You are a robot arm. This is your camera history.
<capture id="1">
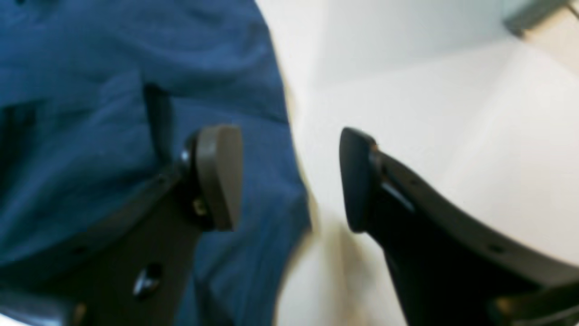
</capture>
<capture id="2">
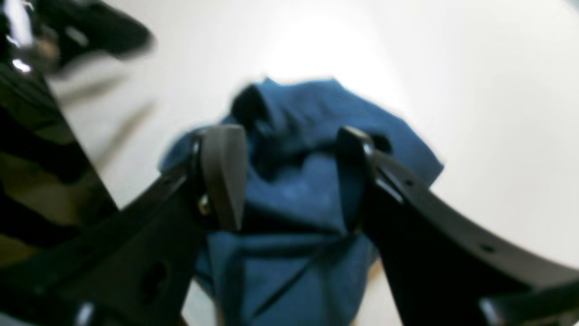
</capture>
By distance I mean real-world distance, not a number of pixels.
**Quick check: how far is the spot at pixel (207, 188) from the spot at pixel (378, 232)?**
6.0 cm

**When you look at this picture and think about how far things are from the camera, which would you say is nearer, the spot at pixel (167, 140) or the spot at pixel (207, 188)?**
the spot at pixel (207, 188)

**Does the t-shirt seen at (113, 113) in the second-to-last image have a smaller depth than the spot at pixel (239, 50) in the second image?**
yes

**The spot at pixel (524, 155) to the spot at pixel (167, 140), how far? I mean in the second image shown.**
34.2 cm

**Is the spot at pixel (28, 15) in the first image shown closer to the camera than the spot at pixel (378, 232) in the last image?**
no

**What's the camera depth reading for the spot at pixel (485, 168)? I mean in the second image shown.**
22.3 cm

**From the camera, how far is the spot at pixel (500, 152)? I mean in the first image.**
20.4 cm

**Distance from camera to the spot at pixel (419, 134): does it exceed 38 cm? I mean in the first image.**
no

